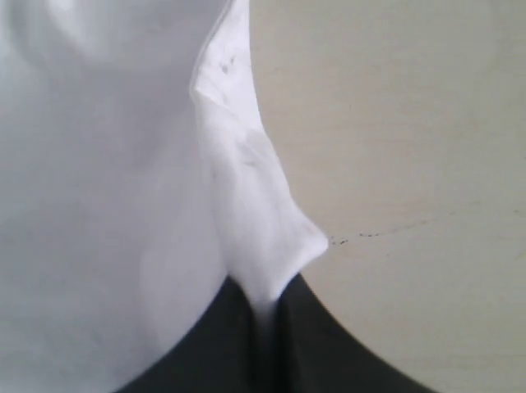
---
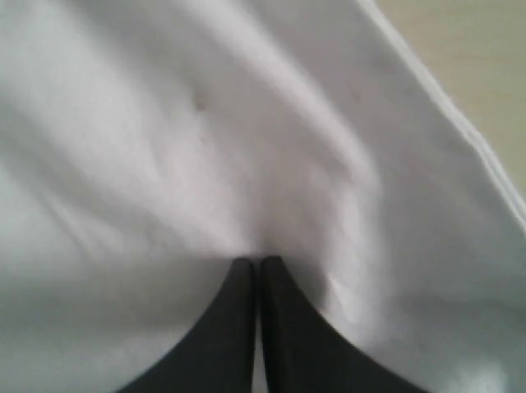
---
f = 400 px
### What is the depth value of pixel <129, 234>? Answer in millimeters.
115 mm

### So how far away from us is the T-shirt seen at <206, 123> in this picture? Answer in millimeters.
114 mm

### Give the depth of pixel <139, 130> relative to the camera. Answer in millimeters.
113 mm

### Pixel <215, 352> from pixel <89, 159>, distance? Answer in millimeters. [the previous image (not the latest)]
154 mm

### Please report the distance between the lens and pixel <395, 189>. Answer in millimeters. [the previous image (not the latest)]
208 mm

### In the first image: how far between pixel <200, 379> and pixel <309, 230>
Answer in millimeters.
148 mm

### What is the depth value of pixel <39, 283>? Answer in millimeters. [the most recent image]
116 mm

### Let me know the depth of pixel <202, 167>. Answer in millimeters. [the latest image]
114 mm

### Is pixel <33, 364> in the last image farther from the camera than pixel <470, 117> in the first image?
nope

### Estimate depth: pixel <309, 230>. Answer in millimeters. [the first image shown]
207 mm

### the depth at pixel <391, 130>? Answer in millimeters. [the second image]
113 mm

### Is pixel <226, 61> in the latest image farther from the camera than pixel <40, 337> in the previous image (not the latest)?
nope

